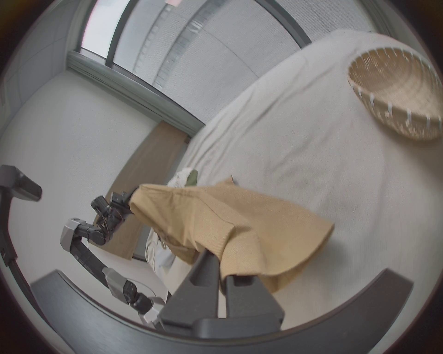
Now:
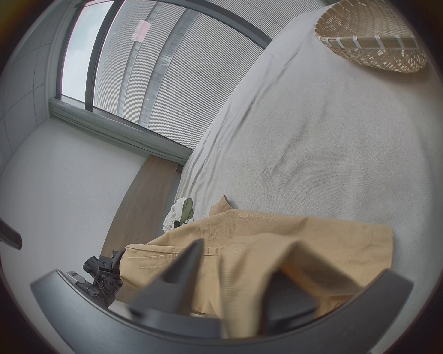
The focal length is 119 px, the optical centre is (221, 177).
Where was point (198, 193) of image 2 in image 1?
[205, 167]
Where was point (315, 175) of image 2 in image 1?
[301, 181]
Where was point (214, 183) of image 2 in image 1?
[223, 163]
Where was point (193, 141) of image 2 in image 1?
[206, 115]
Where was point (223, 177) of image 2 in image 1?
[232, 160]
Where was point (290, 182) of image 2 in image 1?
[283, 180]
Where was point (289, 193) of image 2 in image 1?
[280, 187]
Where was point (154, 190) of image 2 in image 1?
[160, 155]
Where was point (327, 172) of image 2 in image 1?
[309, 182]
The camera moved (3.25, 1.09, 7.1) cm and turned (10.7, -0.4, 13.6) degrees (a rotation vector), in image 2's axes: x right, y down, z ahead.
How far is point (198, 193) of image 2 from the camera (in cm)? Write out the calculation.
Same point in image 1: (205, 167)
Lens distortion: small
Without the rotation = (205, 167) rotated by (-10.7, 0.4, -13.6) degrees = (206, 193)
Parallax in x = 206 - 198 = 8 px, too small to triangulate
Depth ≈ 57.6 cm
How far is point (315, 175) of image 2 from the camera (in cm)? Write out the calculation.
Same point in image 1: (301, 181)
Lens distortion: too large to triangulate
Depth ≈ 13.7 cm
